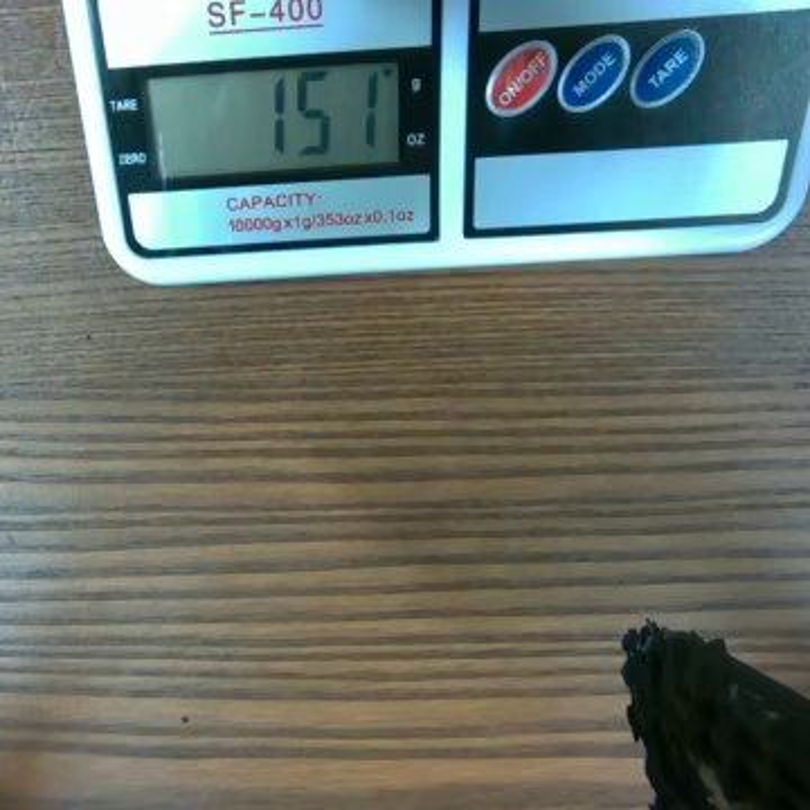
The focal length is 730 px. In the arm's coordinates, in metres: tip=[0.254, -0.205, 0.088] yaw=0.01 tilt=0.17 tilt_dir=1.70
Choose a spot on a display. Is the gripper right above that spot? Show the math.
Display: pixel (253, 122)
Where the gripper would land: (312, 428)
Offset right in the picture ≈ -0.012 m
Offset up in the picture ≈ 0.073 m
Picture right, in the arm's axes = (cos(yaw), sin(yaw)) = (cos(0.01), sin(0.01)) = (1.000, 0.010)
Picture up, in the arm's axes = (-sin(yaw), cos(yaw)) = (-0.010, 1.000)
Move = offset right × picture right + offset up × picture up = -0.012 × (1.000, 0.010) + 0.073 × (-0.010, 1.000) = (-0.013, 0.073) m
New position = tip + move = (0.254, -0.205) + (-0.013, 0.073) = (0.241, -0.132) m
Distance to move = √((-0.013)² + 0.073²) = 0.074 m
Lined up (within 0.02 m)? 0.074 ≥ 0.02, so no
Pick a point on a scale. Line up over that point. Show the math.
Scale: pixel (334, 136)
Where the gripper would land: (312, 428)
Offset right in the picture ≈ 0.004 m
Offset up in the picture ≈ 0.071 m
Picture right, in the arm's axes = (cos(yaw), sin(yaw)) = (cos(0.01), sin(0.01)) = (1.000, 0.010)
Picture up, in the arm's axes = (-sin(yaw), cos(yaw)) = (-0.010, 1.000)
Move = offset right × picture right + offset up × picture up = 0.004 × (1.000, 0.010) + 0.071 × (-0.010, 1.000) = (0.003, 0.071) m
New position = tip + move = (0.254, -0.205) + (0.003, 0.071) = (0.257, -0.134) m
Distance to move = √(0.003² + 0.071²) = 0.071 m
Lined up before the move (within 0.02 m)? 0.071 ≥ 0.02, so no
